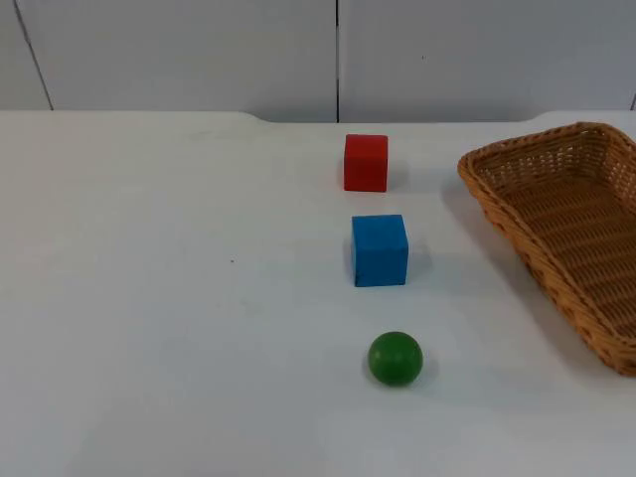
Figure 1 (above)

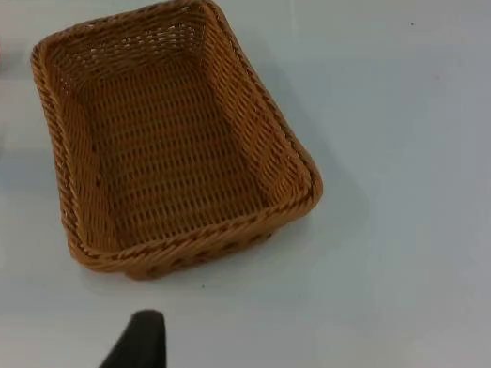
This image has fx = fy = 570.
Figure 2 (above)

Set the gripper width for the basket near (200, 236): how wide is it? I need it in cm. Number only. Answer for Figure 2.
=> 18.9
